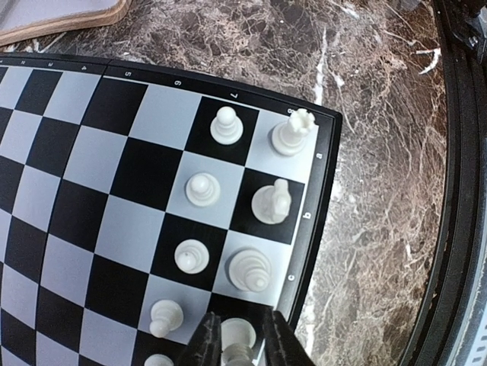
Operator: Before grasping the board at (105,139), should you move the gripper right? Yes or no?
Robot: No
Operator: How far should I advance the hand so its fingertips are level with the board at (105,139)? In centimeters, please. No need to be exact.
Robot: 6 cm
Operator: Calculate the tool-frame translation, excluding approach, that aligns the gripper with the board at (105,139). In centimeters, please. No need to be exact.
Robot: 7 cm left, 6 cm up
